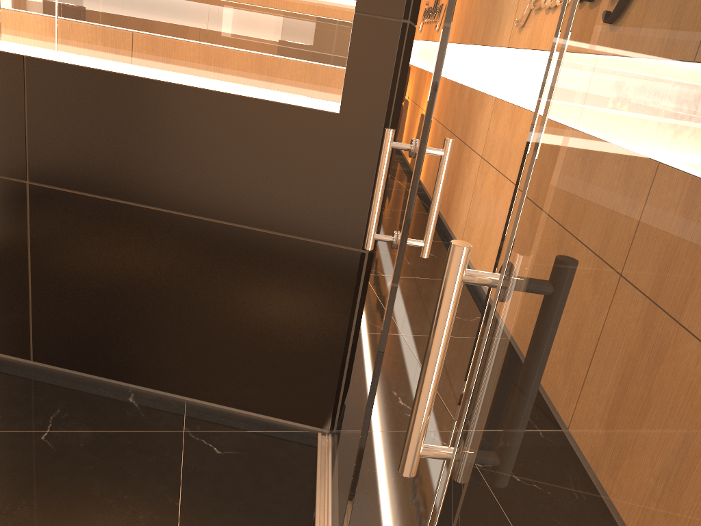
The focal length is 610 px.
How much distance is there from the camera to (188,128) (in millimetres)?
2406

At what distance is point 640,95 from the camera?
41cm

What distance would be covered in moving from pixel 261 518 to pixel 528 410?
2006mm

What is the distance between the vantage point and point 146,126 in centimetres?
243

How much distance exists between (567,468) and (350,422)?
5.28 ft

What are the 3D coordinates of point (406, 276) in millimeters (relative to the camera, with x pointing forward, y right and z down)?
(4935, 459, 109)

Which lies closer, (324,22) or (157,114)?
(324,22)

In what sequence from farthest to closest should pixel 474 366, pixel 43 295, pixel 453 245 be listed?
pixel 43 295 > pixel 474 366 > pixel 453 245

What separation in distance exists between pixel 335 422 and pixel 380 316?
3.26 feet

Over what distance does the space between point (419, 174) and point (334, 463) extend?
1.33 meters

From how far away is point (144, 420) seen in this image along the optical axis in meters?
2.70

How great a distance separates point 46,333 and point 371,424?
1.59 meters

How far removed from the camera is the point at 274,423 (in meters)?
2.83

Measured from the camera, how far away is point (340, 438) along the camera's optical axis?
224cm

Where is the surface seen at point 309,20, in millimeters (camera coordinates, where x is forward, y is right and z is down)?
(2212, -151, -884)

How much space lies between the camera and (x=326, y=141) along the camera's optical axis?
2.34m

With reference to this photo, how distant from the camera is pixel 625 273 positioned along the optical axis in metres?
0.40

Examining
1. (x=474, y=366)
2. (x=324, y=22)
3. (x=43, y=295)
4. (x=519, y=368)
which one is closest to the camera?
(x=519, y=368)

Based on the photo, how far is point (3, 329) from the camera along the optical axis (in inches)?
113

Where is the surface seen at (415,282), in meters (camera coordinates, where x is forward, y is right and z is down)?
(4.83, 0.52, 0.16)

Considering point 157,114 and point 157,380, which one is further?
point 157,380

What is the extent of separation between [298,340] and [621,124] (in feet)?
7.50
